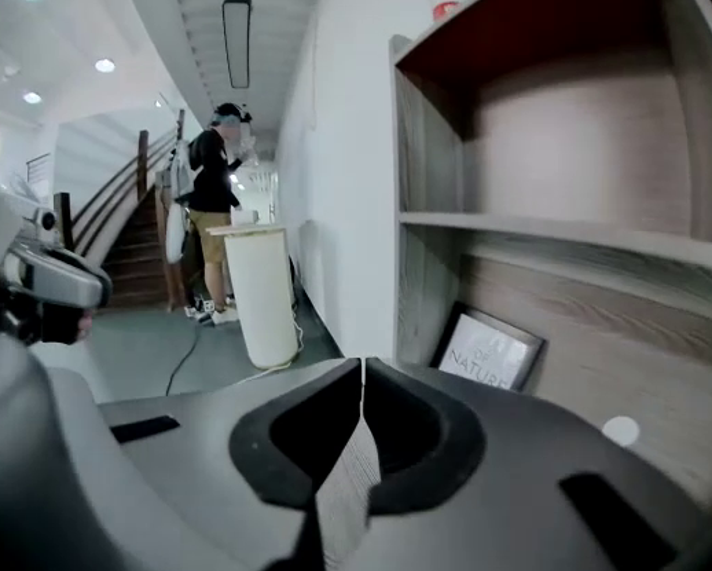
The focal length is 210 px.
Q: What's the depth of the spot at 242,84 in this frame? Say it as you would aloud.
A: One hundred forty-five centimetres
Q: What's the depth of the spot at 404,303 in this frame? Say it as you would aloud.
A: Thirty centimetres
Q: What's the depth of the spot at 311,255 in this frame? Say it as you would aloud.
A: One hundred fifty centimetres
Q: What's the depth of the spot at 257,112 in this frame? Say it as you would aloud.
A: Two hundred fifty-two centimetres
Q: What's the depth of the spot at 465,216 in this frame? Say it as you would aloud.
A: Seventeen centimetres
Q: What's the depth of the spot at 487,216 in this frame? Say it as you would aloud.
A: Fifteen centimetres
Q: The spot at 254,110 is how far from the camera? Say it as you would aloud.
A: Two hundred forty-eight centimetres
